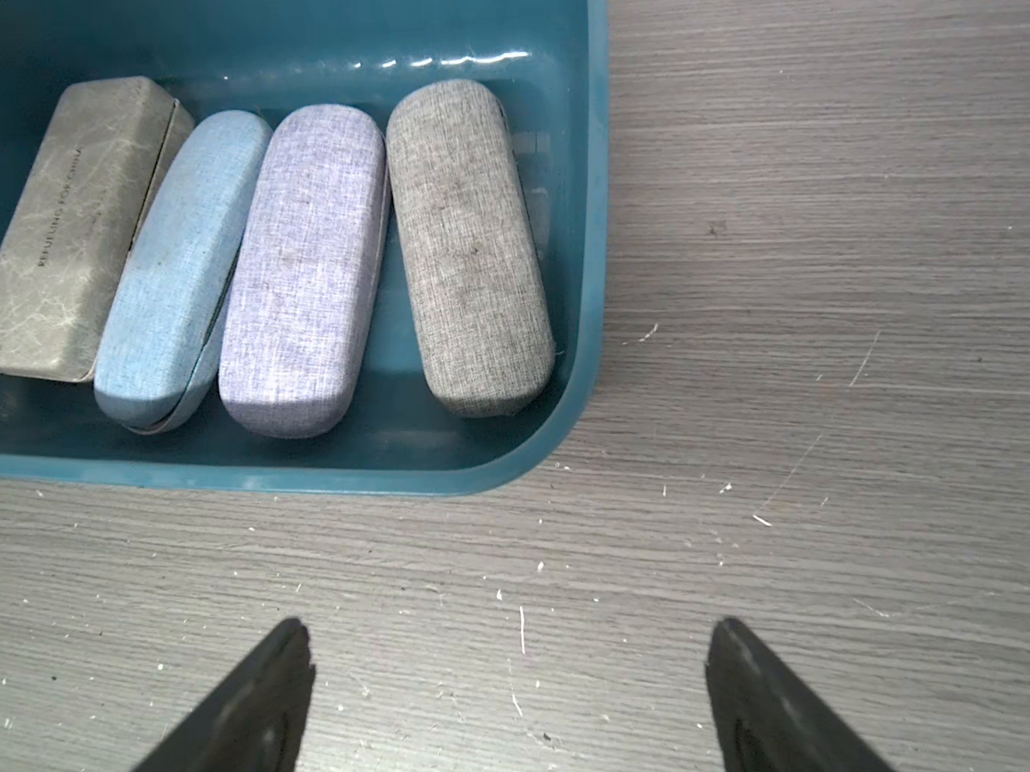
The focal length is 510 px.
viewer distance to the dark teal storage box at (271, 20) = 27.9cm
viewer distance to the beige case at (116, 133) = 25.7cm
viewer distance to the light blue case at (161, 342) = 22.1cm
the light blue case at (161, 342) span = 14.7cm
